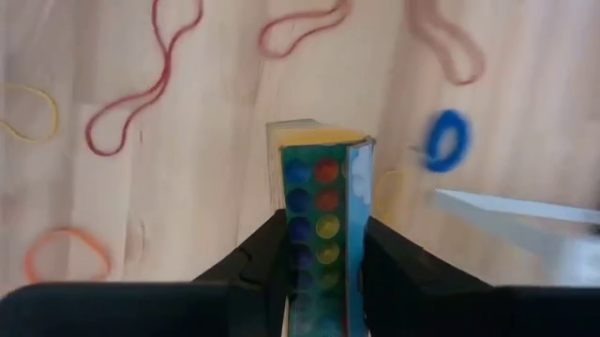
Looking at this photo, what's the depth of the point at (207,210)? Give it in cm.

From the viewpoint of this photo, the point at (207,210) is 26.6 cm away.

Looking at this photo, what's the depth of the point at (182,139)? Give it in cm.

From the viewpoint of this photo, the point at (182,139) is 25.4 cm away.

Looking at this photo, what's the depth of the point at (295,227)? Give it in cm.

From the viewpoint of this photo, the point at (295,227) is 8.7 cm away.

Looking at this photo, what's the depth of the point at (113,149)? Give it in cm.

From the viewpoint of this photo, the point at (113,149) is 24.7 cm away.

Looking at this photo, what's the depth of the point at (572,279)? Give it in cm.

From the viewpoint of this photo, the point at (572,279) is 15.8 cm away.

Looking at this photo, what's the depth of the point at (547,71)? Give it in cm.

From the viewpoint of this photo, the point at (547,71) is 29.6 cm away.

